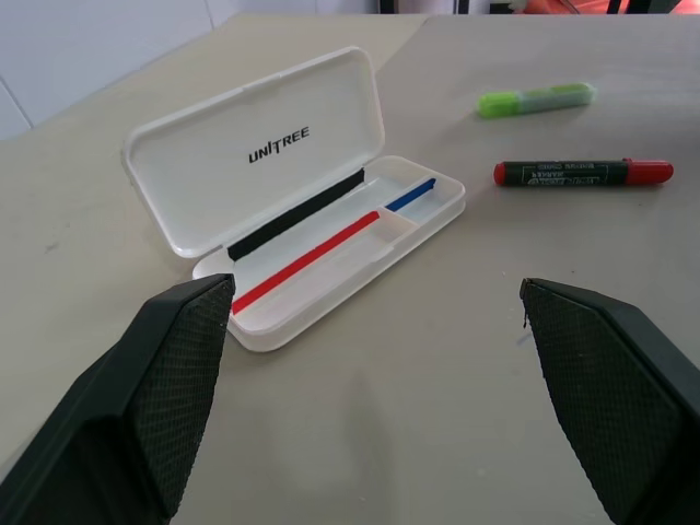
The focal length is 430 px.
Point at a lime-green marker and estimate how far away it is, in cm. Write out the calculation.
Location: (536, 98)
Edge pixels: (476, 107), (594, 94)
Apparent span = √((594 - 476)² + (107 - 94)²) = 119 px
Physical span ≈ 10.8 cm
Distance from the camera = focal length · physical span / apparent span = 430 · 10.8 / 119 = 39.0 cm
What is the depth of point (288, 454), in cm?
18.8
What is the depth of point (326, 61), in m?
0.254
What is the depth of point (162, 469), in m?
0.065
